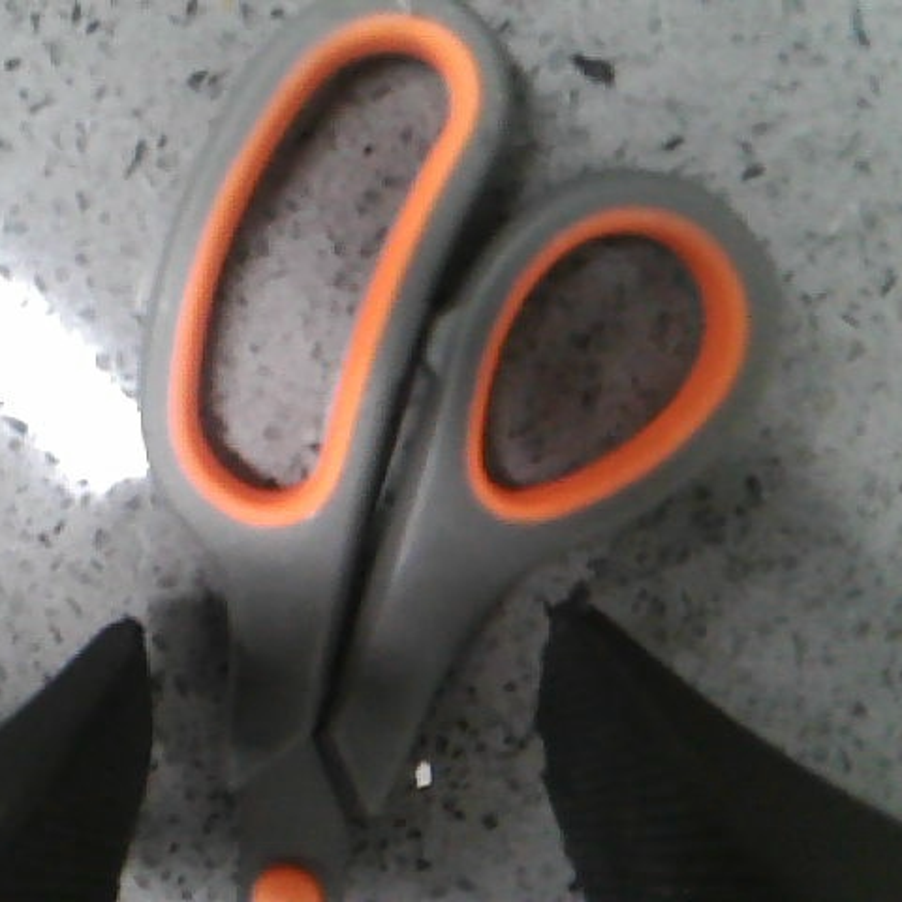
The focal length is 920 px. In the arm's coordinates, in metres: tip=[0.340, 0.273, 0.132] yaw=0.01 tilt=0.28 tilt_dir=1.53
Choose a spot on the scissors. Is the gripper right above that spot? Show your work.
Scissors: at (352, 621)
Going straight down, the gripper lands at: (357, 672)
Offset right in the picture ≈ 0.000 m
Offset up in the picture ≈ 0.006 m
Picture right, in the arm's axes = (cos(yaw), sin(yaw)) = (cos(0.01), sin(0.01)) = (1.000, 0.010)
Picture up, in the arm's axes = (-sin(yaw), cos(yaw)) = (-0.010, 1.000)
Move = offset right · picture right + offset up · picture up = 0.000 · (1.000, 0.010) + 0.006 · (-0.010, 1.000) = (0.000, 0.006) m
Goal = tip + move = (0.340, 0.273) + (0.000, 0.006) = (0.340, 0.279) m
Distance to move = √(0.000² + 0.006²) = 0.006 m
Lined up (within 0.02 m)? 0.006 < 0.02, so yes
